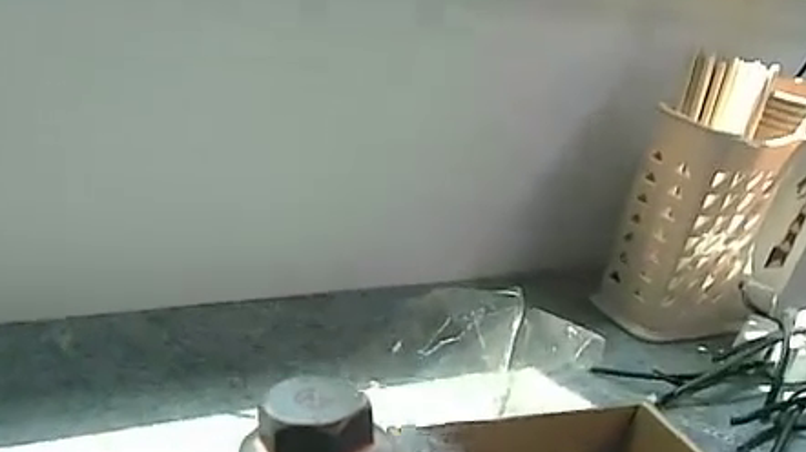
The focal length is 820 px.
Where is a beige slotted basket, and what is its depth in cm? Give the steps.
Pixel: (706, 183)
Edge pixels: (658, 339), (726, 133)
Apparent size = √((726 − 658)² + (339 − 133)²) = 217 px
Real size ≈ 15.1 cm
Distance = focal length × real size / apparent size = 820 × 15.1 / 217 = 57.1 cm
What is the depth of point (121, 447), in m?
0.403
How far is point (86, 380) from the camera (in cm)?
44.7
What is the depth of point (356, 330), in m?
0.543
